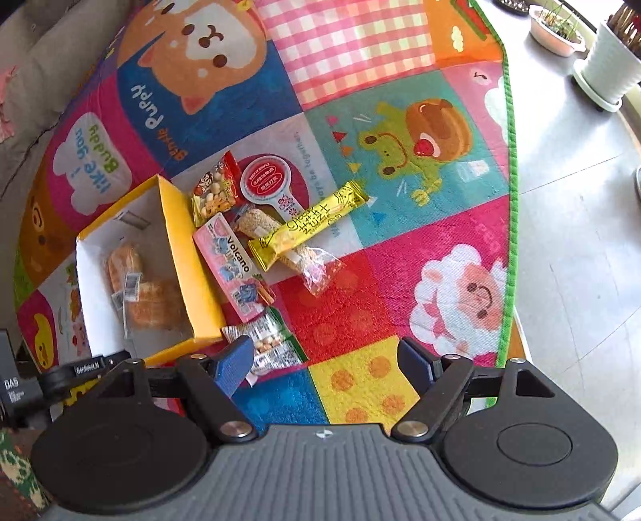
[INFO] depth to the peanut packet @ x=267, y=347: 29.3cm
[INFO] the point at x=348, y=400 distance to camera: 29.2cm
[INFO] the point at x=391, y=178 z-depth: 32.3cm
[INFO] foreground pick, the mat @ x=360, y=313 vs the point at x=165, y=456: The point at x=165, y=456
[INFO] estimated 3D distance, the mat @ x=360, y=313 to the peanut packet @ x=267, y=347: 10.2cm
